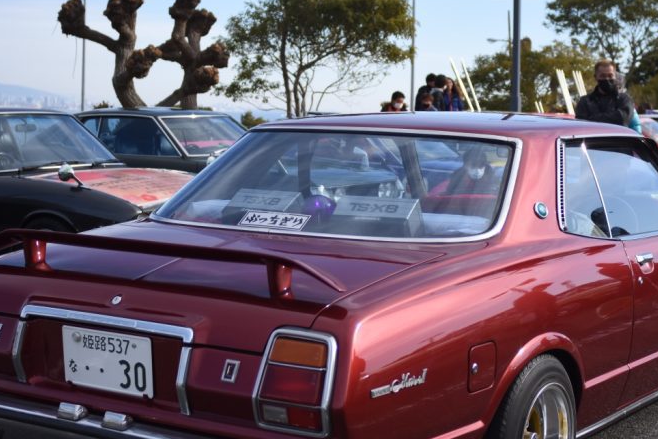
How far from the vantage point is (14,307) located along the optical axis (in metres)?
3.48

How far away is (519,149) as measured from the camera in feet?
13.2

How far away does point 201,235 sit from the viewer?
3.87 meters

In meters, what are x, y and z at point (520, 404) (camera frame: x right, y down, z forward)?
(0.59, 0.57, 3.44)

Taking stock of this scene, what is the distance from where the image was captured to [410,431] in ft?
10.1

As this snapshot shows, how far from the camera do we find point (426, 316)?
3.17 metres

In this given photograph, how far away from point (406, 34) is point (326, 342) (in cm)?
3309

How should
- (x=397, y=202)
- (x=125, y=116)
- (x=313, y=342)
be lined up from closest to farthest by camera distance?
(x=313, y=342) < (x=397, y=202) < (x=125, y=116)

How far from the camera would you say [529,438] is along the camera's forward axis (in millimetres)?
3637

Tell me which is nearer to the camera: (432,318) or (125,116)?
(432,318)

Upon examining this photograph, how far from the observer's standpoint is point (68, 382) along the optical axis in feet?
11.0

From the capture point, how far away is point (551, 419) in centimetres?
373

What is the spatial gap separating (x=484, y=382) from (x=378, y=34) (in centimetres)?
3236

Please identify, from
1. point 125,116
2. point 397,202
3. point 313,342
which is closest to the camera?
point 313,342

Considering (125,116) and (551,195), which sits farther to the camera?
(125,116)

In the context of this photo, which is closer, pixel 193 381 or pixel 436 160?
pixel 193 381

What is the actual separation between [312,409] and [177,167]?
912cm

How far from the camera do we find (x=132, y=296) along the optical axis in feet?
10.8

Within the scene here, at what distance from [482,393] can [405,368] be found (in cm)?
36

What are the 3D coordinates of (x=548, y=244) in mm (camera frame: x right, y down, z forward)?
(766, 87, 3862)

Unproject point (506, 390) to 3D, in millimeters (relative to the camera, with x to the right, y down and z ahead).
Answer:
(548, 528, 3422)

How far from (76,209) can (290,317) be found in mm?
5331

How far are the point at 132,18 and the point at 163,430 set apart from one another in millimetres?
31320
